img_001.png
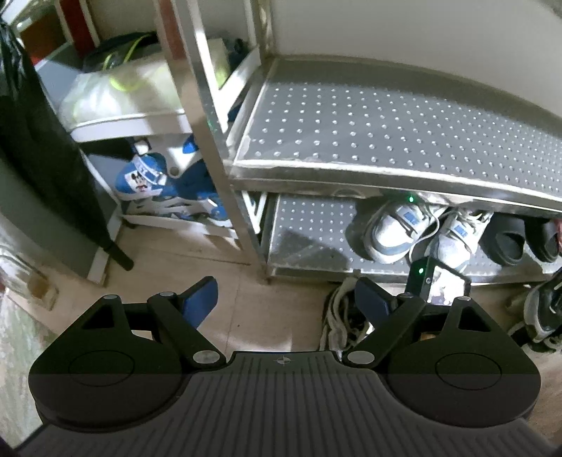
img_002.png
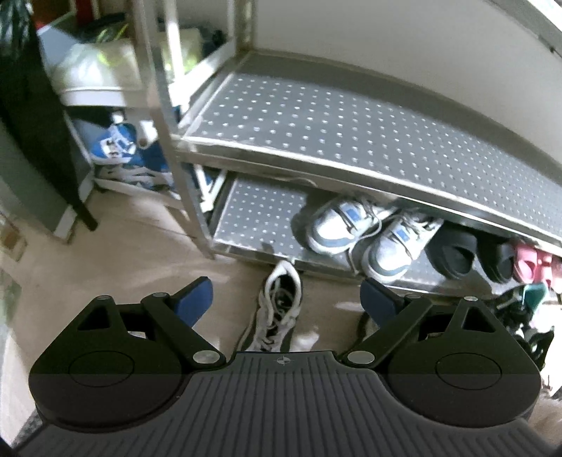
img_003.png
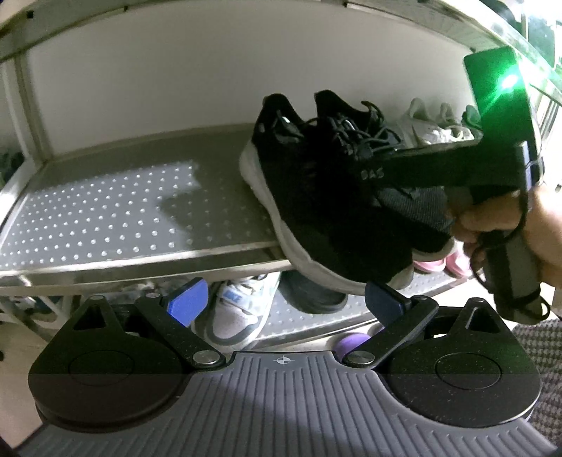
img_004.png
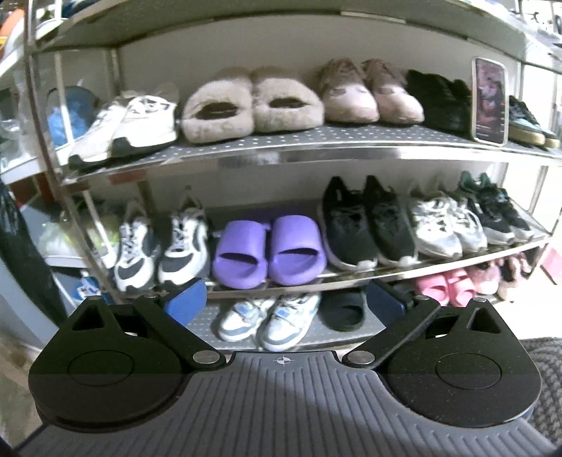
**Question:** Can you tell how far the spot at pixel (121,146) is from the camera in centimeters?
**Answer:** 30.4

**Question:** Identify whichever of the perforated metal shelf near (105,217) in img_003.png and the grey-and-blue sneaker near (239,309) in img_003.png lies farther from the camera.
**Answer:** grey-and-blue sneaker

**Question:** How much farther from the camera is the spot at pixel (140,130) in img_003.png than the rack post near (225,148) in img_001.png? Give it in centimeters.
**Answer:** 16.7

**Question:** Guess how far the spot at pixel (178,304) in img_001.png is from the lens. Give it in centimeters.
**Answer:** 9.6

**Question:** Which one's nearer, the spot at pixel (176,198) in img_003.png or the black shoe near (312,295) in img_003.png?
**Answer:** spot at pixel (176,198) in img_003.png

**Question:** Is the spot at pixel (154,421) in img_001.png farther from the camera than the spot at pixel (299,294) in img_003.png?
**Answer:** No.

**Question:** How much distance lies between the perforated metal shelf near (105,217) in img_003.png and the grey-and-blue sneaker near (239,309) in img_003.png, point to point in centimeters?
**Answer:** 25.0

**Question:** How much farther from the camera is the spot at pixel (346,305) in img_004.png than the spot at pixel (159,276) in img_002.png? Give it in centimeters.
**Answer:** 15.1

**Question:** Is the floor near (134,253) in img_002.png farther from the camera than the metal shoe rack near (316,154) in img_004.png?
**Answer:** Yes.

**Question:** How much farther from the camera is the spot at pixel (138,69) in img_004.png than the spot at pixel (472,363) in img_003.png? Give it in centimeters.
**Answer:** 43.4

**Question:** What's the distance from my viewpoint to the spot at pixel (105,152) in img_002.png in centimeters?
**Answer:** 46.0

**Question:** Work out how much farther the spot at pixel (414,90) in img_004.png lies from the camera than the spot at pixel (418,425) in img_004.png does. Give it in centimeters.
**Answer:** 43.4

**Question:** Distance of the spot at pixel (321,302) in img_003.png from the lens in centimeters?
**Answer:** 46.9

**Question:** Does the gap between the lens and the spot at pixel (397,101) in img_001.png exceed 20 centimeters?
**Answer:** Yes.

